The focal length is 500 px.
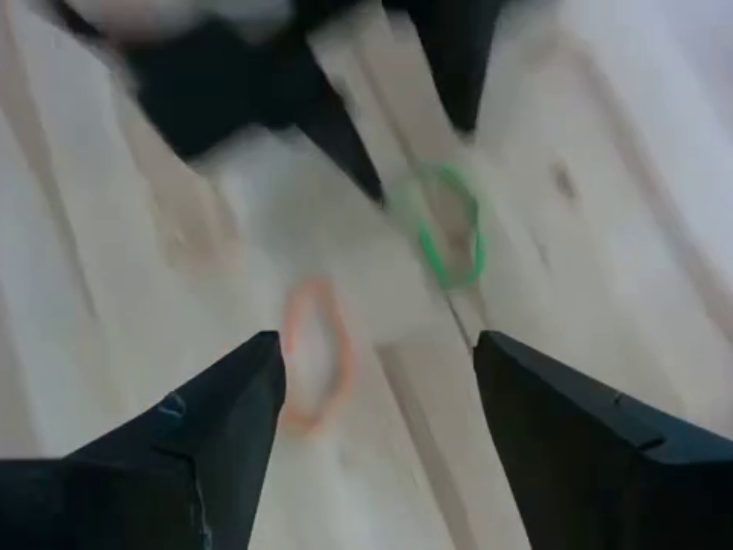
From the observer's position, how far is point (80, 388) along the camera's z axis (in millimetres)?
249

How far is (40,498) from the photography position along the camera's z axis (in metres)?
0.032

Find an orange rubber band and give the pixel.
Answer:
(319,355)

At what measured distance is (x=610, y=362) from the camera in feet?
0.827

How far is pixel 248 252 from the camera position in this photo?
0.859 ft

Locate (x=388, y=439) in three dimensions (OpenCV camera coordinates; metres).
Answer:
(0.011, 0.081, 0.246)

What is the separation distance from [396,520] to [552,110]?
229mm

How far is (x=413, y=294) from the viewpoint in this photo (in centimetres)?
25.8

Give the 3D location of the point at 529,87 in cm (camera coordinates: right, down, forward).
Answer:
(9.0, -10.4, 27.8)

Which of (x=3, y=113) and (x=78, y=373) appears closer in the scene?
(x=78, y=373)

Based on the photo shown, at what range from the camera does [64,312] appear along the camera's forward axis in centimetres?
25.6

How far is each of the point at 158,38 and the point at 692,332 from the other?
0.886 feet

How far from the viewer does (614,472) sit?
0.065 m

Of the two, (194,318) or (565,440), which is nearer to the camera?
(565,440)

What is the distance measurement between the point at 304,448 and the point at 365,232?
0.373 feet

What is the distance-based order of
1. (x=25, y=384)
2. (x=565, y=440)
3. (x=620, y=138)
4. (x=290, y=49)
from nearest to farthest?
(x=565, y=440)
(x=290, y=49)
(x=25, y=384)
(x=620, y=138)

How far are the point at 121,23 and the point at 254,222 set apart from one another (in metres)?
0.148

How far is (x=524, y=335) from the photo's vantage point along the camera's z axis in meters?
0.254
